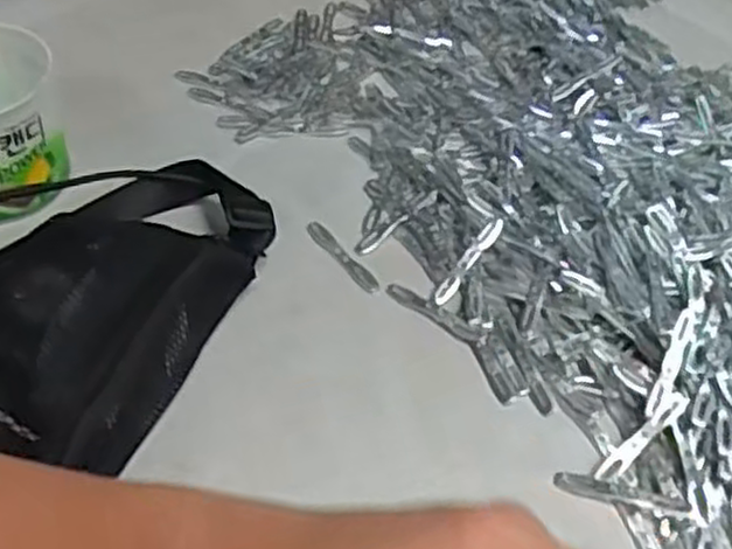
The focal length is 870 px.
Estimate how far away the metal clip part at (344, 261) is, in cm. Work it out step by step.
Edge pixels: (309, 223), (377, 292)
Actual size ~ 6.3 cm
Size in pixels = sqrt((377 - 309)**2 + (292 - 223)**2) = 97 px
Distance = focal length * actual size / size in pixels = 870 * 6.3 / 97 = 56.5 cm
